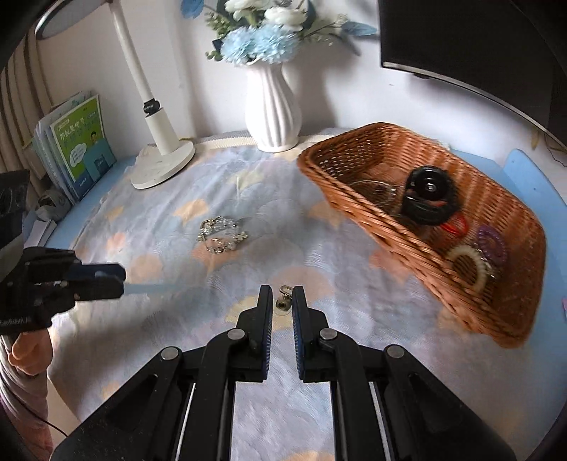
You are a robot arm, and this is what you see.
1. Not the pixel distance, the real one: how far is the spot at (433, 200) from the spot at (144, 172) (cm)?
50.7
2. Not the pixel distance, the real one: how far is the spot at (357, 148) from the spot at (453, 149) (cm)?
29.2
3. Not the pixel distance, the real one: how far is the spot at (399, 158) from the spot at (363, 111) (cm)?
14.9
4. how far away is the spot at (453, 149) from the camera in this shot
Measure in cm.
34.1
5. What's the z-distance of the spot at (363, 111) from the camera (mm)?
355
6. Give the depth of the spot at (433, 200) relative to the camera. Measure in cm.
20.4
